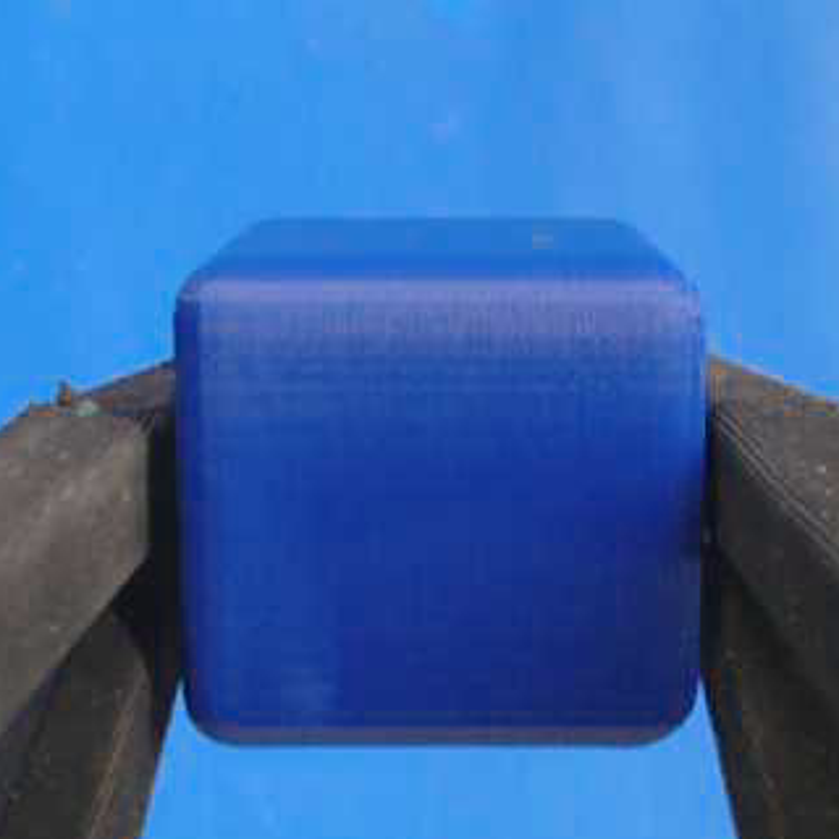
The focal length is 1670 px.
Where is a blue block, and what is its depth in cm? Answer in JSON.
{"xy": [439, 444], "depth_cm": 13.2}
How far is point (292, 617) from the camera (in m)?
0.133
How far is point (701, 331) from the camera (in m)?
0.133
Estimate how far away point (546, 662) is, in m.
0.134
